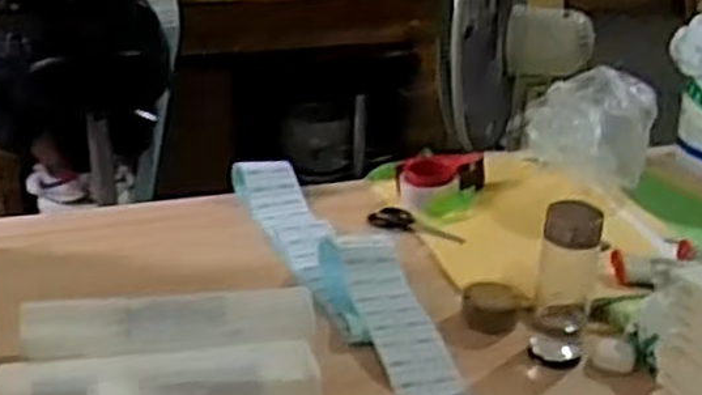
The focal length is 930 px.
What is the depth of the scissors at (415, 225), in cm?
135.7
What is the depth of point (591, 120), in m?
1.418
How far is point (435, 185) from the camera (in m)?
1.404
